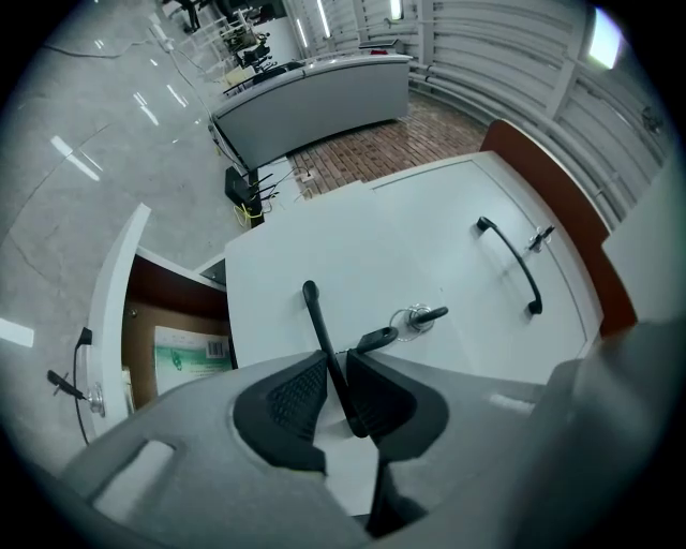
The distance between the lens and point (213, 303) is 24.3 centimeters.
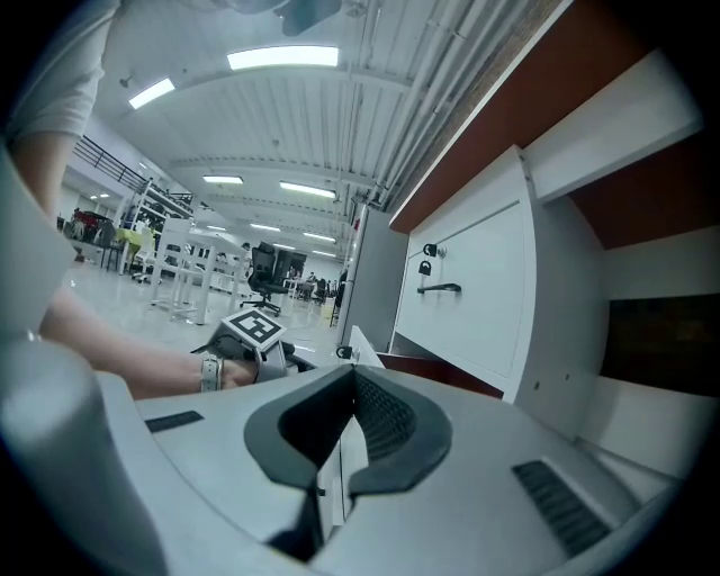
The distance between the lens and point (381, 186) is 271.8 centimeters.
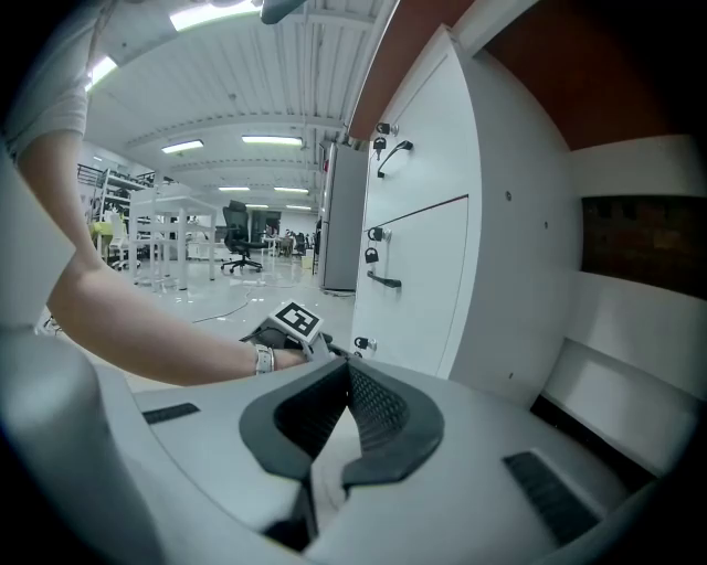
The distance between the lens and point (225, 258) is 333.5 centimeters.
